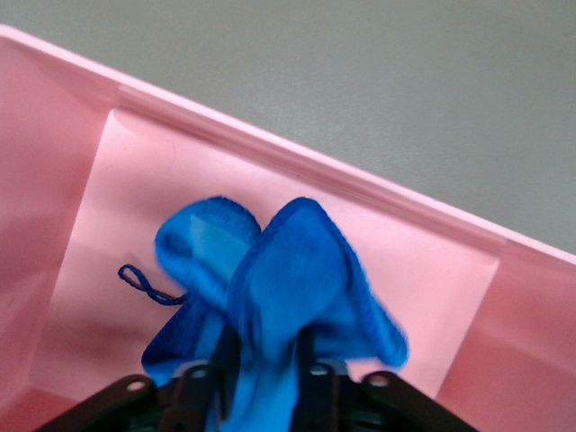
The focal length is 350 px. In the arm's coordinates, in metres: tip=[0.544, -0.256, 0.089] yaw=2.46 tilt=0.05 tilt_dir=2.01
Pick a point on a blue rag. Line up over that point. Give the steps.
Blue rag: pixel (269, 289)
Where the gripper would land: (267, 344)
Gap right in the image: about 0.002 m
Gap up in the image: about 0.030 m
Image right, in the arm's axes = (cos(yaw), sin(yaw)) = (cos(2.46), sin(2.46)) = (-0.777, 0.630)
Image up, in the arm's axes = (-sin(yaw), cos(yaw)) = (-0.630, -0.777)
Move = gap right * image right + gap up * image up = 0.002 * (-0.777, 0.630) + 0.030 * (-0.630, -0.777) = (-0.020, -0.022) m
Target = tip + move = (0.544, -0.256) + (-0.020, -0.022) = (0.524, -0.278) m
Distance to move = sqrt((-0.020)^2 + (-0.022)^2) = 0.030 m
Lined up already (within 0.02 m)? 0.030 >= 0.02, so no
